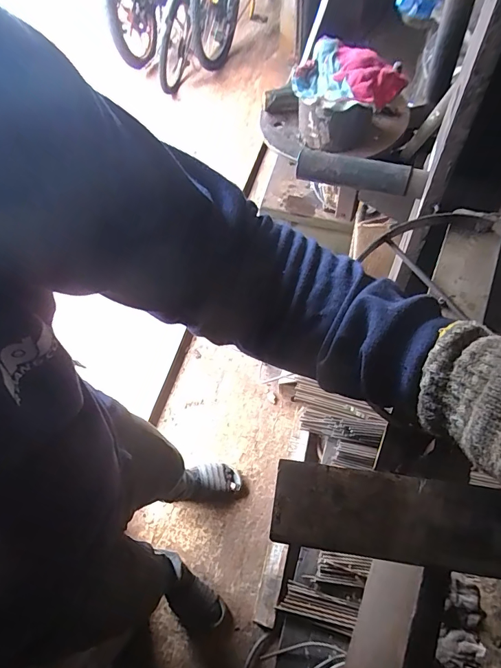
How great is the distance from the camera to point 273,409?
1.312 m

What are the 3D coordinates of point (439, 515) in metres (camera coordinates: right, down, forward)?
(0.112, 0.108, 0.221)

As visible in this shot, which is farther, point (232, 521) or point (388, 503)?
point (232, 521)

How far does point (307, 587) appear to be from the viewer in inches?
27.36

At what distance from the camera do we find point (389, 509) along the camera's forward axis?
0.741 ft

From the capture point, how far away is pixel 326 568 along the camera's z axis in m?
0.703

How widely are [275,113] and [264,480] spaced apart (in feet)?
3.136

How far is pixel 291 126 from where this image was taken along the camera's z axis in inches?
27.42

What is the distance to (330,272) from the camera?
0.911 ft

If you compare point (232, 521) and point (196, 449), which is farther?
point (196, 449)

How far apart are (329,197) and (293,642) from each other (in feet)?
3.250

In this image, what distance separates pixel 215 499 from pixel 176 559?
22.1 cm

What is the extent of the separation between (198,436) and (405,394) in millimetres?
1153

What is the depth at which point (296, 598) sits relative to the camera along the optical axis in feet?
2.257

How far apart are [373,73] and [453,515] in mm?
595

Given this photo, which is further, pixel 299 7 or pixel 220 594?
pixel 299 7

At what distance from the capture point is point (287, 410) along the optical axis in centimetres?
130.5

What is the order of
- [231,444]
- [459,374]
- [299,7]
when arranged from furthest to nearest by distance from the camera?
[299,7], [231,444], [459,374]

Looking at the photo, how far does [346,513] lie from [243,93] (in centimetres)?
271.6

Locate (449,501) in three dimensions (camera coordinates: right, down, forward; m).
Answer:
(0.119, 0.101, 0.225)

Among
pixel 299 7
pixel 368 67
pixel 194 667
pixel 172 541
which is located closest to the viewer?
pixel 368 67

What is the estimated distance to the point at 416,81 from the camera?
2080 millimetres

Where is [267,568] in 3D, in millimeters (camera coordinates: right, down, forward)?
(47, 639, 1009)
